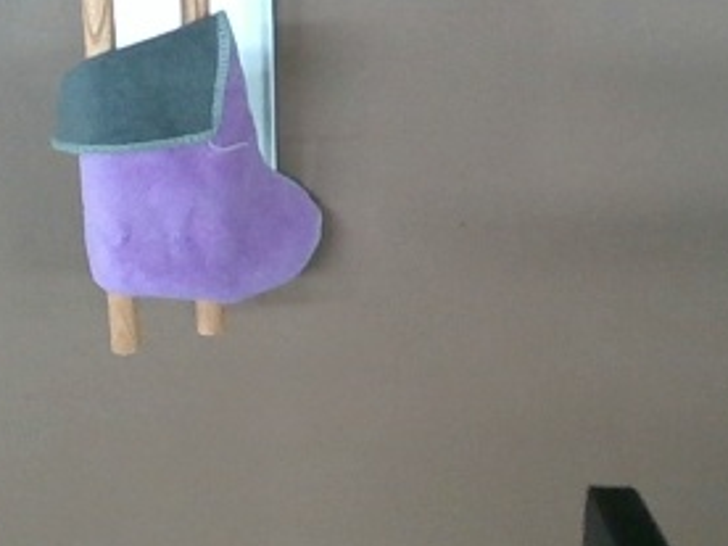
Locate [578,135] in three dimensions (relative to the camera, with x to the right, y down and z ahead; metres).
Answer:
(0.127, -0.082, 0.600)

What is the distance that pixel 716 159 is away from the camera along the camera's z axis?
601 mm

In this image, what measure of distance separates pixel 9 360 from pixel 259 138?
0.716 feet

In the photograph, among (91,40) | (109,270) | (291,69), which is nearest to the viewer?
(91,40)

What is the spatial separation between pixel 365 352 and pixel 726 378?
0.22 m

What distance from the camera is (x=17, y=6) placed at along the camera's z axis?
1.938 feet

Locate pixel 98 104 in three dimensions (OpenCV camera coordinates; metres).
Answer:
(-0.123, -0.079, 0.469)

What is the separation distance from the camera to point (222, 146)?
506 mm

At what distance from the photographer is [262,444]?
0.67m

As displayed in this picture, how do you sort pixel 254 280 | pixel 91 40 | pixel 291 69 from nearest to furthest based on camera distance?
pixel 91 40
pixel 254 280
pixel 291 69

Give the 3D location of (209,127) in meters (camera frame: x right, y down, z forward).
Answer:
(-0.072, -0.069, 0.474)

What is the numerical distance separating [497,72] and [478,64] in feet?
0.04

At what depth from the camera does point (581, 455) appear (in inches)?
25.93

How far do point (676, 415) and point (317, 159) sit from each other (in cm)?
27.3

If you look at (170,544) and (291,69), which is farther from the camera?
(170,544)

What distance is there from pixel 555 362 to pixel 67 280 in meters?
0.31

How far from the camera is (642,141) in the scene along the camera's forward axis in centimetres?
60.0

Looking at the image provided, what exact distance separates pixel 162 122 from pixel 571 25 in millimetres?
251

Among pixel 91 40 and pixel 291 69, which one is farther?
pixel 291 69

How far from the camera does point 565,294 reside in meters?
0.63

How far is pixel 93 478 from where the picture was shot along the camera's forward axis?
678 mm

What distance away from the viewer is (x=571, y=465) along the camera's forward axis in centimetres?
66.1

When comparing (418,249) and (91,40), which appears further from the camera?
(418,249)
